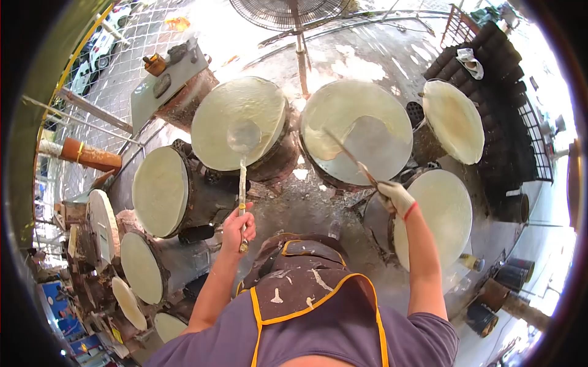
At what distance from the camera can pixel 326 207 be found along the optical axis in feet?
4.522

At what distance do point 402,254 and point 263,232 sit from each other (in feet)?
3.423

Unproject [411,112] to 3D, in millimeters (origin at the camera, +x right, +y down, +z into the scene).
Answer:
(524, -334, 684)

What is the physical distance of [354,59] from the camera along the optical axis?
154.0 centimetres

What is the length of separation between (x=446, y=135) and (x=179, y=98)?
1.096 meters

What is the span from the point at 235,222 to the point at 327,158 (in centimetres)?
33.9

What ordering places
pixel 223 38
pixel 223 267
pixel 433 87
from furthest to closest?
pixel 223 38, pixel 433 87, pixel 223 267

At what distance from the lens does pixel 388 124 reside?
56.6 centimetres

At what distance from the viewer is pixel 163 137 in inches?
65.56

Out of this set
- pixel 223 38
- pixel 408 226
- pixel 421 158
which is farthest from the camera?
pixel 223 38

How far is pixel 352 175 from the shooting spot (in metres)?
0.579

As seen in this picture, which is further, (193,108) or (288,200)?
(288,200)

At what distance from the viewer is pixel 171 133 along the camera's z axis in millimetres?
1602

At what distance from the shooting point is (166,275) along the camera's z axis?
64.4 cm

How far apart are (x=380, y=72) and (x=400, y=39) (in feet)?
2.821

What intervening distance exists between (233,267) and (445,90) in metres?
1.009

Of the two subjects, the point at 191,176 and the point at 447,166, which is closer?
the point at 191,176

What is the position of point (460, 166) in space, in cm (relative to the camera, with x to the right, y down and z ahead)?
(173.7, -20.6, 139.8)

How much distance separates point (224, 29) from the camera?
177.0 centimetres

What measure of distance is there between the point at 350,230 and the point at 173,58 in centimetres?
157.5

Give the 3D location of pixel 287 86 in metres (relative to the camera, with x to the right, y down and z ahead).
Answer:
(-0.069, -0.904, 1.523)

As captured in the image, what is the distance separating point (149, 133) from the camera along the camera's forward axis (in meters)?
1.709

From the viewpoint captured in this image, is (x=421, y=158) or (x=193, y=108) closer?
(x=193, y=108)
